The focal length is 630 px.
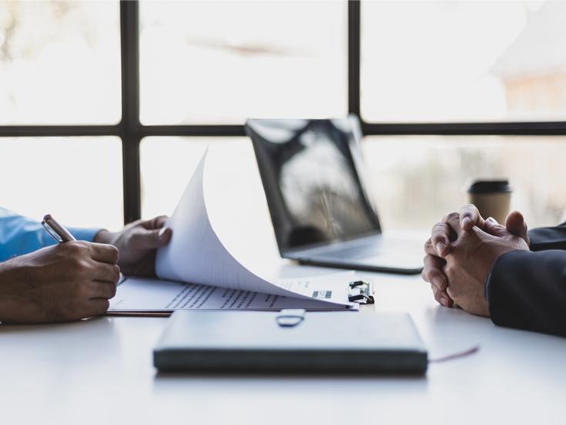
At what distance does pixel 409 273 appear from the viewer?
1230mm

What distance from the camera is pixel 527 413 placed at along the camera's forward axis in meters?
0.56

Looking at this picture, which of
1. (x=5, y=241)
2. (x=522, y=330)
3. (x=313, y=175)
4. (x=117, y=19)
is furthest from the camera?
(x=117, y=19)

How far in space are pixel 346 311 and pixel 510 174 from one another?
118 centimetres

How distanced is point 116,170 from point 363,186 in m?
0.74

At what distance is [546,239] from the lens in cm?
110

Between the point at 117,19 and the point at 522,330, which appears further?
the point at 117,19

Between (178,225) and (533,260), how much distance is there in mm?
565

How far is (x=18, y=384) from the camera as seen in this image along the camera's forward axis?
64 centimetres

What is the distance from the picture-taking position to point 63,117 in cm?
187

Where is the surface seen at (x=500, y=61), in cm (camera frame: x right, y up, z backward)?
(63, 44, -182)

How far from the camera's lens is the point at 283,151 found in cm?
146

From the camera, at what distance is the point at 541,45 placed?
1.81 m

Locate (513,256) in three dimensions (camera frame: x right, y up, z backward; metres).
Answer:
(0.31, -0.06, -0.85)

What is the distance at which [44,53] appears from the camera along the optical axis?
6.06 feet

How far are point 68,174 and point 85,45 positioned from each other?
39 cm

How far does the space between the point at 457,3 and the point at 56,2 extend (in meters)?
1.18

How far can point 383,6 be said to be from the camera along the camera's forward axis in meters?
1.83

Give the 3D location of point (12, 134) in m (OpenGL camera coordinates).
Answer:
(-0.80, 0.23, -1.84)

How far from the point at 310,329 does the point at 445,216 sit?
49cm

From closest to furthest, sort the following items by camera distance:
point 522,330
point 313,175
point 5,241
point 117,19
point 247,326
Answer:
point 247,326, point 522,330, point 5,241, point 313,175, point 117,19

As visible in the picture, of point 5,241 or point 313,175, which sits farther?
point 313,175

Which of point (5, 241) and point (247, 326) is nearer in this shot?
point (247, 326)
